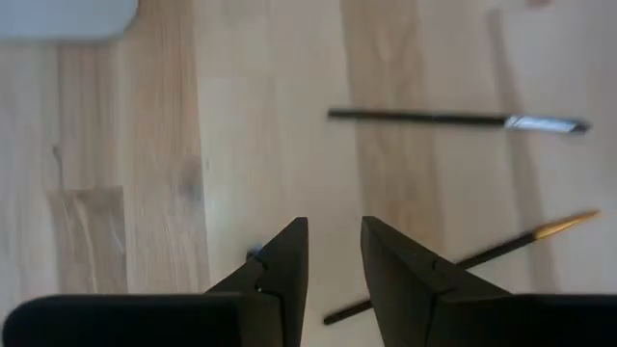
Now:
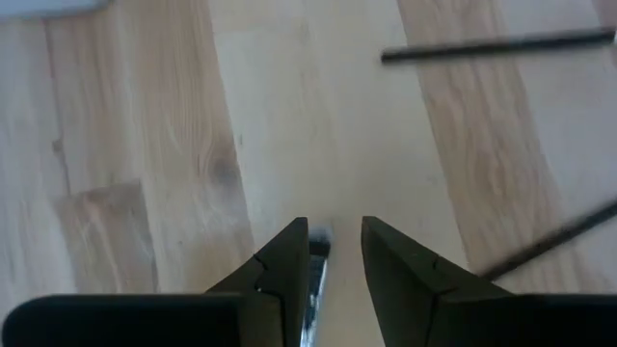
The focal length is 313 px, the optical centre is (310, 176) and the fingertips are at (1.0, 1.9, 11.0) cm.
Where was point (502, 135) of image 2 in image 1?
[414, 186]
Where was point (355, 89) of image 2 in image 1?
[304, 136]
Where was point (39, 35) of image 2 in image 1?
[52, 56]
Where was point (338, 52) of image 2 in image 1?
[295, 105]
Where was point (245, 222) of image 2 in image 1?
[202, 231]
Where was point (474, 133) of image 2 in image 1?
[393, 182]
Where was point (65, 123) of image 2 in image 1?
[65, 132]
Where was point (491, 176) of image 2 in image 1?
[400, 220]
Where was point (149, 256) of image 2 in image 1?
[122, 251]
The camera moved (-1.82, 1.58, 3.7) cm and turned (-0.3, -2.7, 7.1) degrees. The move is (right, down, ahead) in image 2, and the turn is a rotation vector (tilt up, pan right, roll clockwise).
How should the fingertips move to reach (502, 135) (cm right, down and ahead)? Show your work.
Same point in image 1: (414, 186)
Lens distortion: small
Corrected for the turn = (414, 186) rotated by (0.3, 2.7, -7.1) degrees = (431, 170)
Disparity in x = 431 - 502 = -71 px
Pixels from centre = 431 - 310 = 121 px
Depth = (focal length * move right - pixels from centre * move ahead) / disparity = (313 * (-1.82) - 121 * 3.7) / (-71) = (-569.66 - 447.7) / (-71) = -1017.36 / (-71) = 14.3 cm
Right of the camera = (x - centre x) * depth / focal length = (502 - 310) * 14.3 / 313 = 8.8 cm
Down from the camera = (y - centre y) * depth / focal length = (135 - 176) * 14.3 / 313 = -1.9 cm
Offset = (right, down, depth) - fingertips = (8.8, -1.9, 14.3) - (1.0, 1.9, 11.0) = (7.8, -3.8, 3.3) cm
Between the fingers? no
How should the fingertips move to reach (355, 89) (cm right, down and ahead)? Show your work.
Same point in image 1: (304, 136)
Lens distortion: small
Corrected for the turn = (304, 136) rotated by (0.3, 2.7, -7.1) degrees = (314, 134)
Disparity in y = 134 - 89 = 45 px
Pixels from centre = 134 - 176 = -42 px
Depth = (focal length * move down - pixels from centre * move ahead) / disparity = (313 * 1.58 - (-42) * 3.7) / 45 = (494.54 - (-155.4)) / 45 = 649.94 / 45 = 14.4 cm
Right of the camera = (x - centre x) * depth / focal length = (355 - 310) * 14.4 / 313 = 2.1 cm
Down from the camera = (y - centre y) * depth / focal length = (89 - 176) * 14.4 / 313 = -4.0 cm
Offset = (right, down, depth) - fingertips = (2.1, -4.0, 14.4) - (1.0, 1.9, 11.0) = (1.1, -5.9, 3.4) cm
Between the fingers? no
